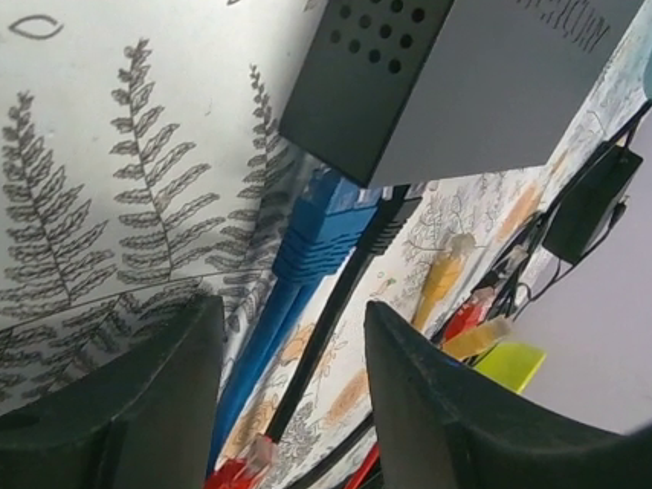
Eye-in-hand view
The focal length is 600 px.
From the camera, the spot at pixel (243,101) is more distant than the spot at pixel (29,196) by 1.1 inches.
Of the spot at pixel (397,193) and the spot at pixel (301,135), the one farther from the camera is the spot at pixel (397,193).
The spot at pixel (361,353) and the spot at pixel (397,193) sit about 5.4 inches from each other.
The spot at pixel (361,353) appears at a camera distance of 11.4 inches.
